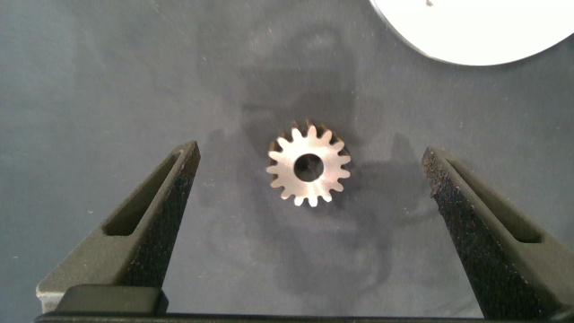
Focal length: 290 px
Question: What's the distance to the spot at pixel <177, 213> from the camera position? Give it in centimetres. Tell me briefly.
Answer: The camera is separated from the spot at pixel <177, 213> by 10.1cm.

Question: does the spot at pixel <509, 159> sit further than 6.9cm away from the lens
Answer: yes

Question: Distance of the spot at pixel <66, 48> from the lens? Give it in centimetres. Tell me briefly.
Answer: The depth of the spot at pixel <66, 48> is 14.8cm.

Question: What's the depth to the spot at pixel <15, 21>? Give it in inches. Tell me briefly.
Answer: From the lens, the spot at pixel <15, 21> is about 5.7in away.

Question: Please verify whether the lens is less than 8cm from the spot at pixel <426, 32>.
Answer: no

